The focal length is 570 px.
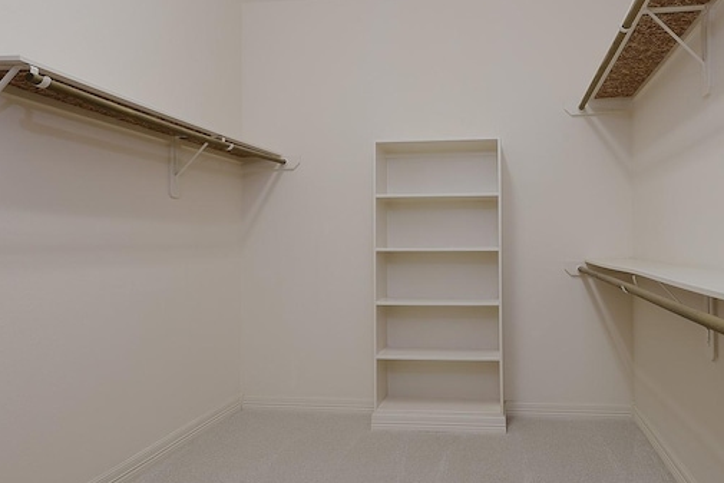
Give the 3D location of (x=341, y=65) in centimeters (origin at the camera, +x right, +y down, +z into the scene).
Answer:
(-12, -109, 352)

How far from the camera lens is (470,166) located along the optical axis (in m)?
3.37

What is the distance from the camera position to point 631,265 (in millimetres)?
2220

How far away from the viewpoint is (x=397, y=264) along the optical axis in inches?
136

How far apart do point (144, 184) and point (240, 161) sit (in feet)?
3.41

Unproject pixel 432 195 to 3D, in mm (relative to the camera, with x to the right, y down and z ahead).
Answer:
(386, -252, 3113)

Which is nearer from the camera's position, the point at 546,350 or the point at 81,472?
the point at 81,472

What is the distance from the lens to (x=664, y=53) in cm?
238

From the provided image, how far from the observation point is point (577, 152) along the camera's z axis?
326 centimetres

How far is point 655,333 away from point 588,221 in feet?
2.57

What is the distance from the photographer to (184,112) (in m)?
2.90

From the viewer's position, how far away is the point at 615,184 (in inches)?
127

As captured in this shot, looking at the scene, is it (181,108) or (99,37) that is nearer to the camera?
(99,37)

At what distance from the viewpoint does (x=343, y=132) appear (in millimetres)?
3507

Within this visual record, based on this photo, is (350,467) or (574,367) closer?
(350,467)

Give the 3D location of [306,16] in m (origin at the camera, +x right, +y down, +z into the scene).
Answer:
(-0.35, -1.41, 3.57)

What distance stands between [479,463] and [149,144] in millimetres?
2070

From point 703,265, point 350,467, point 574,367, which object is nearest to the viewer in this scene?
point 703,265

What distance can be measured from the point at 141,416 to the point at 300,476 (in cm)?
75

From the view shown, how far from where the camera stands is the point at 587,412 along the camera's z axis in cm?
321

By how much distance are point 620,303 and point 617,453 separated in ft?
2.97

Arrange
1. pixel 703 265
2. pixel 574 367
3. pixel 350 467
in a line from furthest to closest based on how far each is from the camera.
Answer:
pixel 574 367 > pixel 350 467 > pixel 703 265

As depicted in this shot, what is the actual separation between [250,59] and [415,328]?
1.99 m
